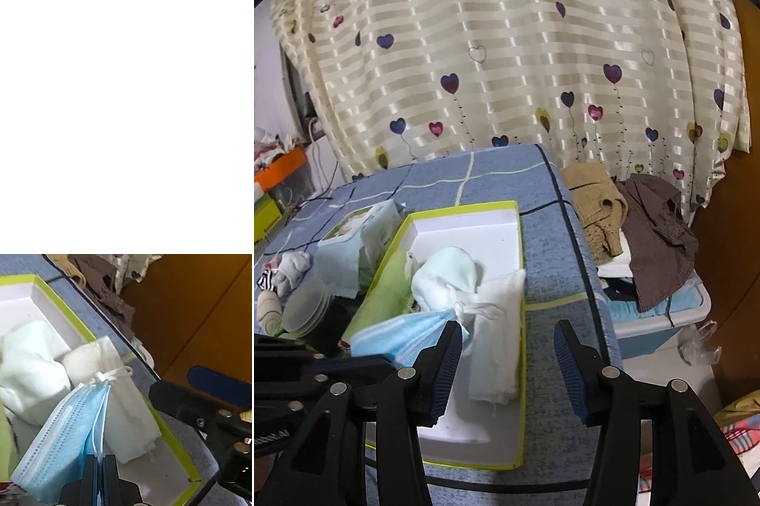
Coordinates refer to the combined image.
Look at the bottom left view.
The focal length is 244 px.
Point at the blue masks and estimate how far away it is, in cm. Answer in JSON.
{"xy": [59, 447], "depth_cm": 12.3}
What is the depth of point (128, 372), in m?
0.20
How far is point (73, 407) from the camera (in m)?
0.14
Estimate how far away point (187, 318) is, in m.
0.87
